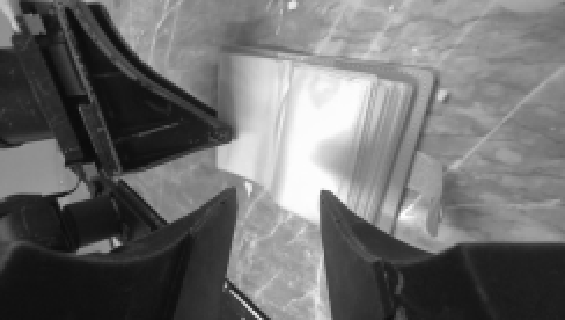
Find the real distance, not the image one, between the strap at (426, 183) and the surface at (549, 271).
I get 13.4 cm.
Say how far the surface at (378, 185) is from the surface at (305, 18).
About 11.5 cm apart.
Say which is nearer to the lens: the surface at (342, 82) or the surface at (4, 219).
The surface at (342, 82) is closer.
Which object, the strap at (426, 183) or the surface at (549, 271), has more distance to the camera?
The strap at (426, 183).
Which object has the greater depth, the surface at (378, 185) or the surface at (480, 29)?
It's the surface at (378, 185).
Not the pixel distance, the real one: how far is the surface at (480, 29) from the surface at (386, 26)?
I get 4.5 cm.
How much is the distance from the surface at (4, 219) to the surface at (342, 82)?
39.2 cm or so.
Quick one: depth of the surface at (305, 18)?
18.5 cm or so.
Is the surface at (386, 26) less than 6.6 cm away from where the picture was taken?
Nope
